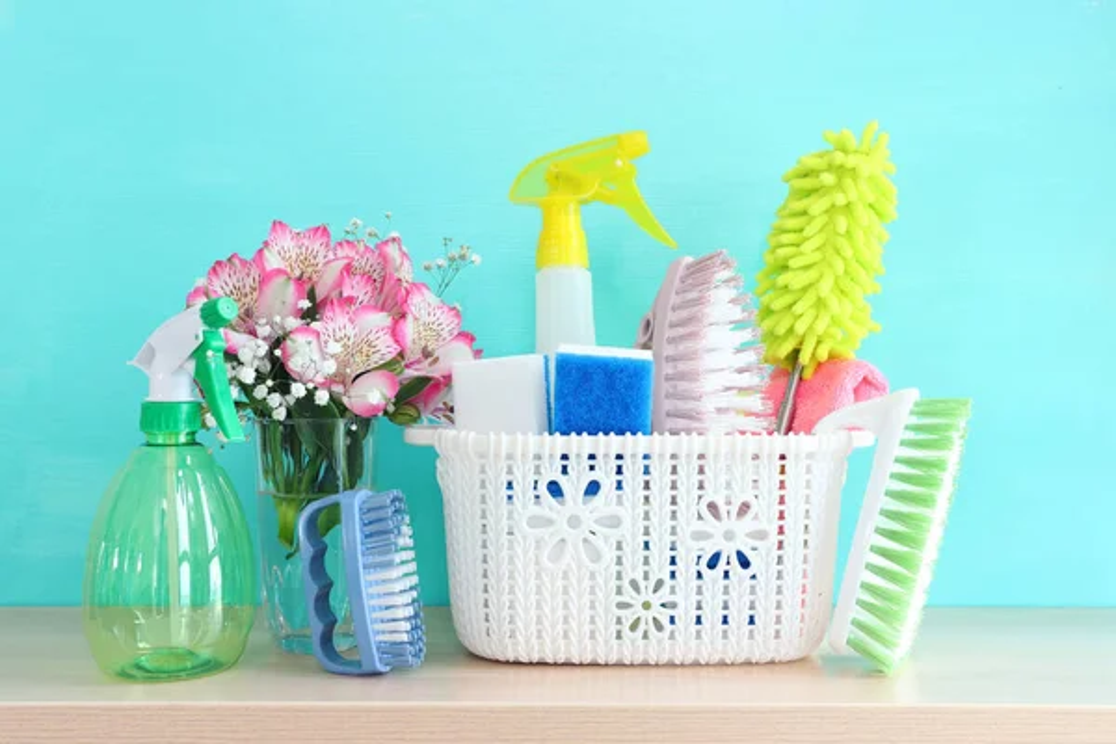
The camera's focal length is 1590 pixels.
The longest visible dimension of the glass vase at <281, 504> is 16.2 cm.
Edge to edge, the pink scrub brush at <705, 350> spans 8.1 cm.
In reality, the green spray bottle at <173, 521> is 9.6 cm wide.
